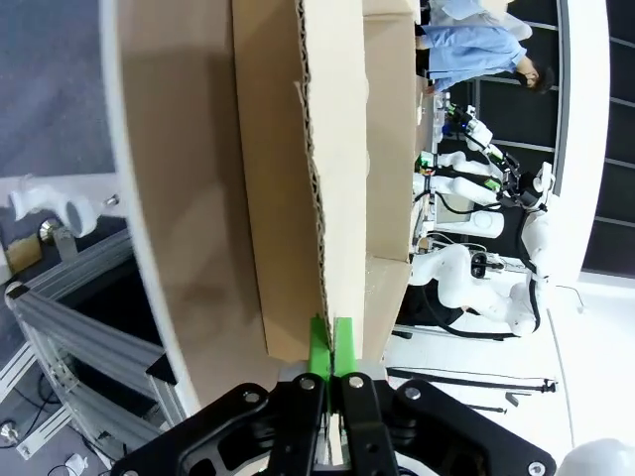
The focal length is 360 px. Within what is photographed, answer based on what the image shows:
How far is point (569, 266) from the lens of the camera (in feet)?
14.77

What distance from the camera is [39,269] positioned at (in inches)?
41.57

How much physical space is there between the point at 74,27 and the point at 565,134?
507.9cm

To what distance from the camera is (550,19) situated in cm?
327.2

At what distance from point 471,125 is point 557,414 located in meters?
3.02

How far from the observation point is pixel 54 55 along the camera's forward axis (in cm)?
85.6

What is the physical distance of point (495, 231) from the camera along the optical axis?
4.41 m

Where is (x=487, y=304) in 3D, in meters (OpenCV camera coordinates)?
(0.613, 0.221, 1.184)

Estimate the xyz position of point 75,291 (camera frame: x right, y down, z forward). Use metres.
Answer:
(-0.860, 0.170, 1.075)

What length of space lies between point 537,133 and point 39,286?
208.70 inches

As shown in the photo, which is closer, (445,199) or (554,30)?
(445,199)

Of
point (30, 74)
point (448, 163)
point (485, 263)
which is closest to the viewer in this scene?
point (30, 74)

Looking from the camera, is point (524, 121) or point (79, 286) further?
point (524, 121)

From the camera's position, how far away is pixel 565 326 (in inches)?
150.91

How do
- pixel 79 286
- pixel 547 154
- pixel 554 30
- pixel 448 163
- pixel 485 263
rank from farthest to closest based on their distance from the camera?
pixel 547 154, pixel 554 30, pixel 448 163, pixel 485 263, pixel 79 286

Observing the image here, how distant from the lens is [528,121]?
4.09 m

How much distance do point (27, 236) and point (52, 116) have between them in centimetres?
43.9

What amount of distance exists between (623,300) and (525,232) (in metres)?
5.01

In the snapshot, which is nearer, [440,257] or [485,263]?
[440,257]

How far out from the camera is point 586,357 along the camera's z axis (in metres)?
3.30

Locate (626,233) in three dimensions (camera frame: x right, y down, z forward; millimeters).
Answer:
(4617, -149, 3935)

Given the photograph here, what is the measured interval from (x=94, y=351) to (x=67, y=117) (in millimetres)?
846

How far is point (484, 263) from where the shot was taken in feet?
7.12
